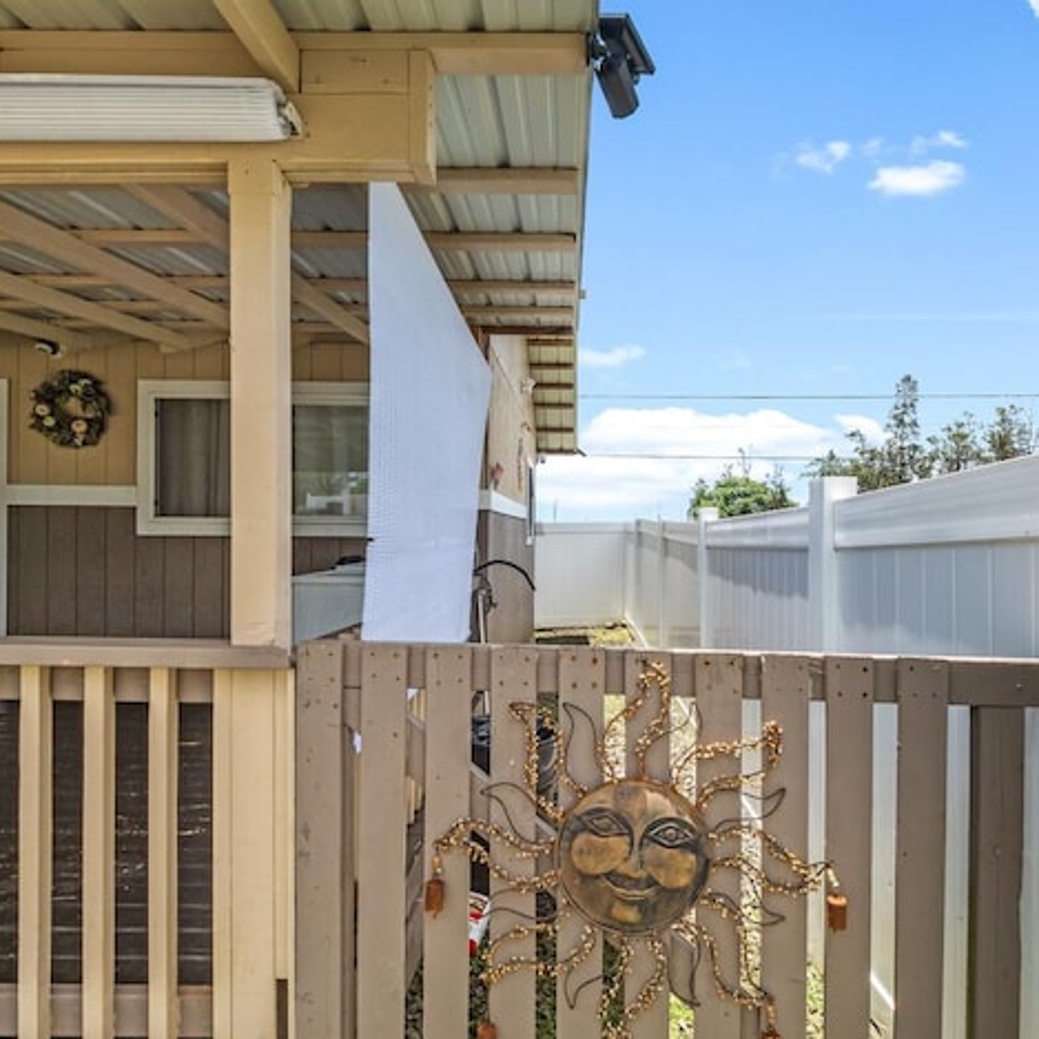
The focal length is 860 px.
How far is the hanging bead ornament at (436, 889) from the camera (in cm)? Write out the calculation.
Opposite edges: (435, 854), (435, 916)
Actual size ≈ 13.8 cm
Size in the image = 916 - 854 = 62 px
Depth = focal length · actual size / size in the image = 860 · 13.8 / 62 = 191.4 cm
